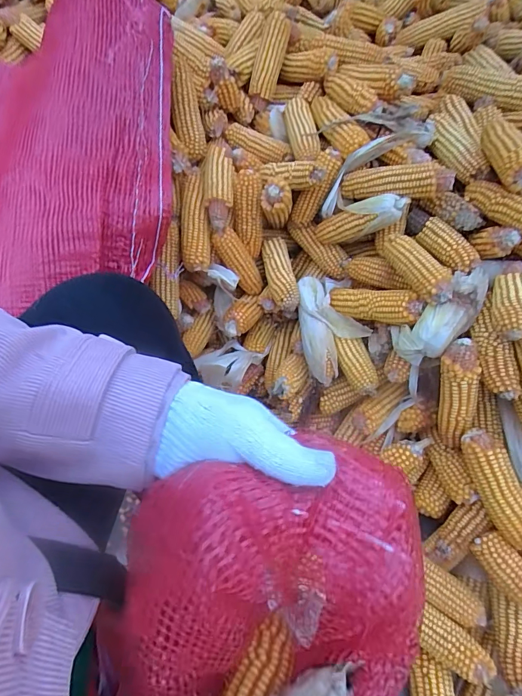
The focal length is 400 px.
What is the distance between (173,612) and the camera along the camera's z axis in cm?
21.7

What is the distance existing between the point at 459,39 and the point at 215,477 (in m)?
0.889

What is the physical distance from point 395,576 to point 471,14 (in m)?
0.968

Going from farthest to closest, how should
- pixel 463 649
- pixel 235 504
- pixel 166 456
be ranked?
pixel 463 649 → pixel 166 456 → pixel 235 504

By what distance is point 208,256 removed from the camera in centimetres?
61.8

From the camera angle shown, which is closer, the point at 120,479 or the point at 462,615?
the point at 120,479

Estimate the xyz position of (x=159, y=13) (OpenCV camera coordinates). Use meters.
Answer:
(-0.125, -0.414, 0.493)

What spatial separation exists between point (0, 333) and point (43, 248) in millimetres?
261

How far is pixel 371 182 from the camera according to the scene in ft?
1.877

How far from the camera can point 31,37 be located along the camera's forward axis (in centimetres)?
71.6

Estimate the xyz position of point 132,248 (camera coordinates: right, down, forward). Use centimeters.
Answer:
(-15.6, -12.1, 48.5)

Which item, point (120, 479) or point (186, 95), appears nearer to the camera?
point (120, 479)

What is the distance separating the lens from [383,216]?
0.565 meters

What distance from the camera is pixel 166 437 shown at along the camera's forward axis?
241 mm

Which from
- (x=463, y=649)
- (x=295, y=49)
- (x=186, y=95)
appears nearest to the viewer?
(x=463, y=649)

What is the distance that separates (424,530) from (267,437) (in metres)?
0.494

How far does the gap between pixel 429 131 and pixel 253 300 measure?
359 millimetres

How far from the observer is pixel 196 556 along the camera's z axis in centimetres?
20.4

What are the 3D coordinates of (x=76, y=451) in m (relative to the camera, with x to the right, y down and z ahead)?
(-0.117, 0.066, 0.253)

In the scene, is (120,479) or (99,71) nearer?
(120,479)

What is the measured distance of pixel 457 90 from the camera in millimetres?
640

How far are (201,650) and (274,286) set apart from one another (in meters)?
0.480

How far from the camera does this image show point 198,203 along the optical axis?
0.604 m
